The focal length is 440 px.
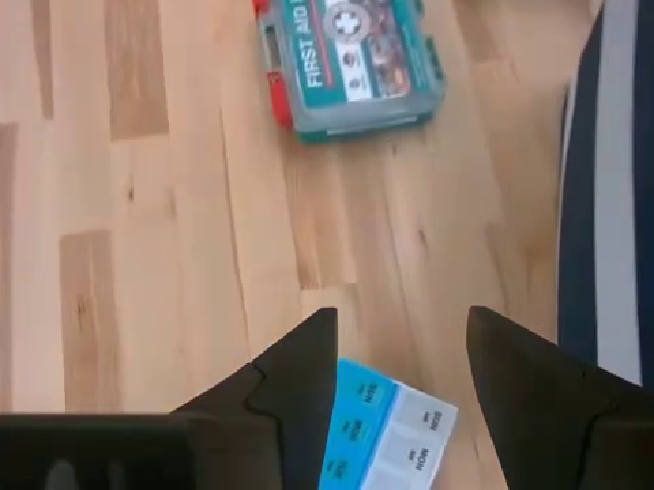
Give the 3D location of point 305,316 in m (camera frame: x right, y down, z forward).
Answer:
(-0.015, 0.054, 0.338)

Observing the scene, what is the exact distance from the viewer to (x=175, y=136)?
370 millimetres

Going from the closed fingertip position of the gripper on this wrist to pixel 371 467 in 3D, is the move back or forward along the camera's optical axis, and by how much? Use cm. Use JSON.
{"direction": "forward", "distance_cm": 17.7}

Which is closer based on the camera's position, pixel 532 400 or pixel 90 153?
pixel 532 400

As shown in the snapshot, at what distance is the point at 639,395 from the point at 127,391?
0.338 m

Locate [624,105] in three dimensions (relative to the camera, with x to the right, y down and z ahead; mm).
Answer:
(161, -76, 225)

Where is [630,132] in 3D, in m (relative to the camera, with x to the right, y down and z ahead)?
(0.160, -0.059, 0.219)

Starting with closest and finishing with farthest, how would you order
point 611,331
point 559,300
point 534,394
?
1. point 534,394
2. point 611,331
3. point 559,300

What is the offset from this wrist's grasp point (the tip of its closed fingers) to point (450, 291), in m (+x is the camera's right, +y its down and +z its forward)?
(0.078, 0.018, 0.232)

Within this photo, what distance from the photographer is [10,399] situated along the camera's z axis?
0.327 meters

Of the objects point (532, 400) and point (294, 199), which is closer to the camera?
point (532, 400)

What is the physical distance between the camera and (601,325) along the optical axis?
0.238 metres

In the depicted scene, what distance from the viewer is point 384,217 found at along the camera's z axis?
354 mm

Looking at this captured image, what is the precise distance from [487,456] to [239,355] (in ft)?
0.647

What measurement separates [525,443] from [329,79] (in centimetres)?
29.9

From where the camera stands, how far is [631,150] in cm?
21.7

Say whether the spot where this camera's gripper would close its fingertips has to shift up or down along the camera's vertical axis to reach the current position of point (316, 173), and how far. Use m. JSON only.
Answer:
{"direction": "up", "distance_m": 0.077}

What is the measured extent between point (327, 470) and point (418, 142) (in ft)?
0.848

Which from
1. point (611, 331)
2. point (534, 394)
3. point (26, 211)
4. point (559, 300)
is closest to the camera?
point (534, 394)

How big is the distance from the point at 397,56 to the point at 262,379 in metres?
0.312

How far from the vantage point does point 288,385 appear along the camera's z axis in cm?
6.6

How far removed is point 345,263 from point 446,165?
11.8 cm

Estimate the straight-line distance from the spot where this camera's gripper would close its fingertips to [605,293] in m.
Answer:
0.189

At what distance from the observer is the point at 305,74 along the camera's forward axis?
1.073 ft

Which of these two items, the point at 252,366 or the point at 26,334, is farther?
the point at 26,334

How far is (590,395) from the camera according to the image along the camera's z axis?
0.060 m

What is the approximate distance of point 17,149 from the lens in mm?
368
